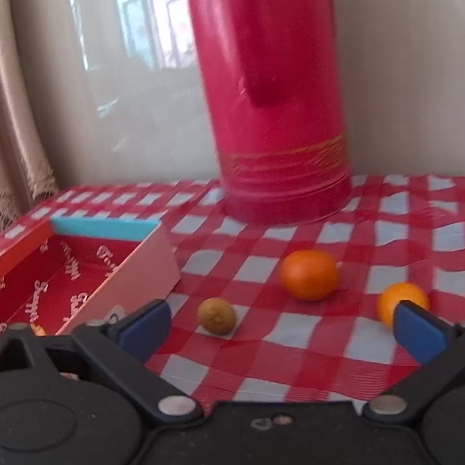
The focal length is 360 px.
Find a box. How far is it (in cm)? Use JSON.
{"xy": [5, 271], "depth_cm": 26.6}
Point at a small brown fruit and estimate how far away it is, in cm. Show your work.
Location: (217, 314)
Endpoints: (217, 297), (217, 334)
Size in pixels = 334 - 297 = 37 px
Real size ≈ 2.5 cm
Depth = focal length · real size / size in pixels = 360 · 2.5 / 37 = 24.3 cm
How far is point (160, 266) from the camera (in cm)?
27.0
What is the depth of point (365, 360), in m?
0.20
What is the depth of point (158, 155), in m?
0.56
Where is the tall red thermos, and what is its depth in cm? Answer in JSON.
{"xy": [273, 84], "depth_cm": 29.3}
